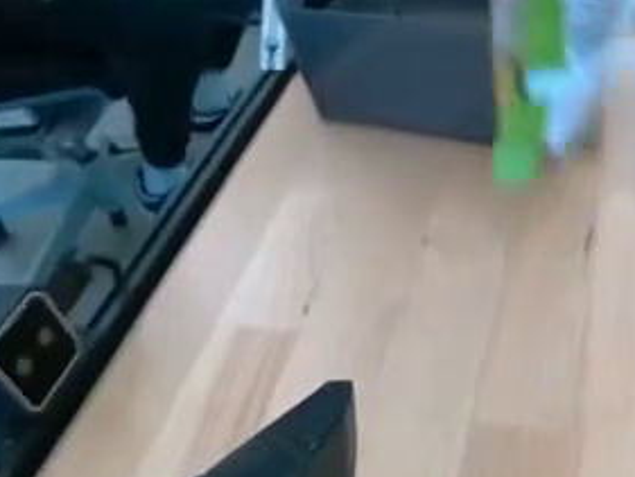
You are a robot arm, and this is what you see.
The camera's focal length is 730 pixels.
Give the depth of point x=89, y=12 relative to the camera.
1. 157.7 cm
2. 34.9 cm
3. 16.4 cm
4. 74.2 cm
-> 4
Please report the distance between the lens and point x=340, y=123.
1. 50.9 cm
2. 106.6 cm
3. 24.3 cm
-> 1
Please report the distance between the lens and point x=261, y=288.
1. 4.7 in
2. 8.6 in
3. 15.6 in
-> 3
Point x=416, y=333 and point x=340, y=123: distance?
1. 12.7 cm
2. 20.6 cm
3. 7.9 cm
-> 2
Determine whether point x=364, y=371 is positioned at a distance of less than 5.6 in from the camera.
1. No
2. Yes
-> 1
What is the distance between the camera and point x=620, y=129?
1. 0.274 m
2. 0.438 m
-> 2
